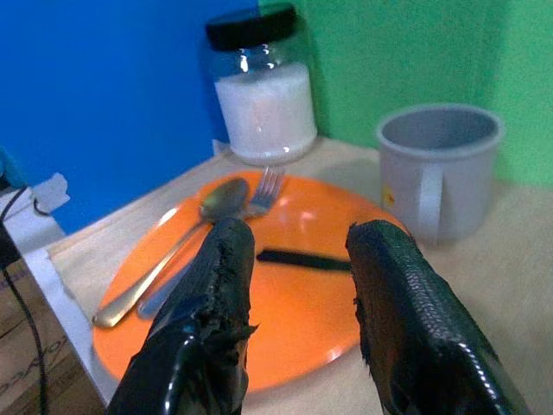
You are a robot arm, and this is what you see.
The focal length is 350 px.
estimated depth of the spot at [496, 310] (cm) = 23.6
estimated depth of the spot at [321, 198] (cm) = 34.9
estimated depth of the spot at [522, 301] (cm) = 23.9
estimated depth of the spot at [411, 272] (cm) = 6.9
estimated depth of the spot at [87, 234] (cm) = 38.0
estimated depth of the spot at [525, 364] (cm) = 20.6
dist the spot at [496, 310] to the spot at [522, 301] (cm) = 2.1
